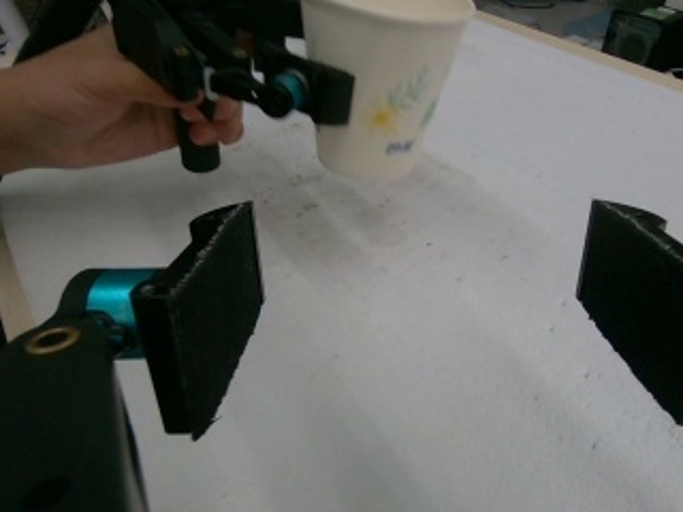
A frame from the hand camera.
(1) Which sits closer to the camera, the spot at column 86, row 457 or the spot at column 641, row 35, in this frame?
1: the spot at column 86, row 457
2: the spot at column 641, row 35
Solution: 1
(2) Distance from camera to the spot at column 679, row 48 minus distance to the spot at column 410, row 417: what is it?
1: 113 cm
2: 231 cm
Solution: 1
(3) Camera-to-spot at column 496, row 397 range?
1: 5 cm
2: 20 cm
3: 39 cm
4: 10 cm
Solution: 2
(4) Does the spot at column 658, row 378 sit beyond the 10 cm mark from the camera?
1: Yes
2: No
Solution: 2
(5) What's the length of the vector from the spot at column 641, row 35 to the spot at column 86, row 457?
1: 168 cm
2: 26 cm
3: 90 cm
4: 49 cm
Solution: 1
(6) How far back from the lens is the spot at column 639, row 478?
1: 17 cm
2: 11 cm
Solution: 1
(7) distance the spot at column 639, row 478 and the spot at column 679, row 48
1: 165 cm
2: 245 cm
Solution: 1
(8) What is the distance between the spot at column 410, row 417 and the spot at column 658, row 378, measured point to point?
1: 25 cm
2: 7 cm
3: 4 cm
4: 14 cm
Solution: 4
